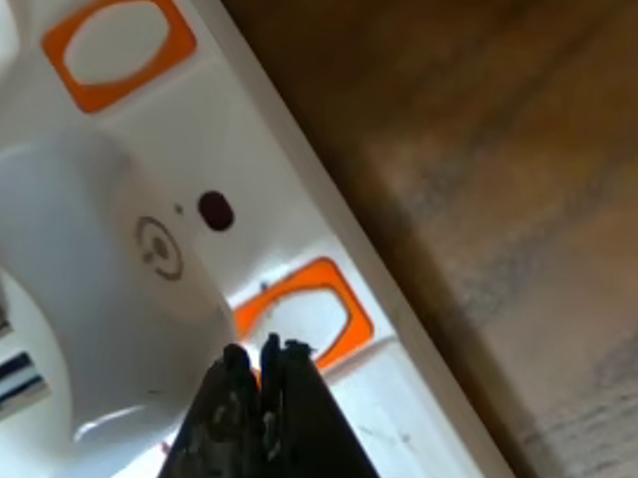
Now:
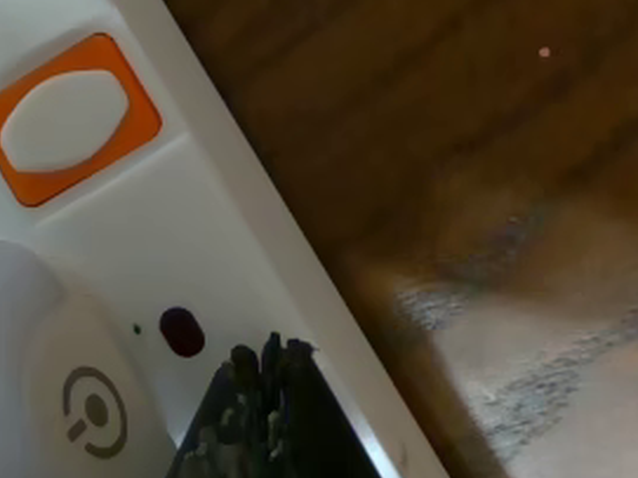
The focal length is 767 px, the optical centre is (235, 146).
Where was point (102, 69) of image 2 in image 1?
[148, 0]
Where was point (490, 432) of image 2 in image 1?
[466, 304]
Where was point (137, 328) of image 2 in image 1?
[179, 208]
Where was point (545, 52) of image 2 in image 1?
out of view
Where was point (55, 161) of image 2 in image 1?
[110, 75]
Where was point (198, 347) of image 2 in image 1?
[229, 223]
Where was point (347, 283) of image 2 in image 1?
[345, 185]
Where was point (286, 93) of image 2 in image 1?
[293, 27]
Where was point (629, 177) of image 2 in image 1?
[571, 85]
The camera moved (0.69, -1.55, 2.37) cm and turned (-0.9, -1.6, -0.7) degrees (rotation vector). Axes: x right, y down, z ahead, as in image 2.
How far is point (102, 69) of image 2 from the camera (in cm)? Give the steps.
Match in image 1: (148, 0)
Lens distortion: small
With the camera's turn undone = (148, 0) rotated by (0.9, 1.6, 0.7) degrees = (171, -13)
Parallax in y = -13 - 69 = -82 px
Pixels from centre = -13 - 146 = -159 px
Depth = (focal length * move down - pixels from centre * move ahead) / parallax = (767 * (-1.55) - (-159) * 2.37) / (-82) = (-1188.85 - (-376.83)) / (-82) = -812.02 / (-82) = 9.9 cm
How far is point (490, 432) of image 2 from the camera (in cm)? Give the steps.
Match in image 1: (466, 304)
Lens distortion: small
With the camera's turn undone = (466, 304) rotated by (0.9, 1.6, 0.7) degrees = (487, 296)
Parallax in y = 296 - 432 = -136 px
Pixels from centre = 296 - 146 = 150 px
Depth = (focal length * move down - pixels from centre * move ahead) / parallax = (767 * (-1.55) - 150 * 2.37) / (-136) = (-1188.85 - 355.5) / (-136) = -1544.35 / (-136) = 11.4 cm
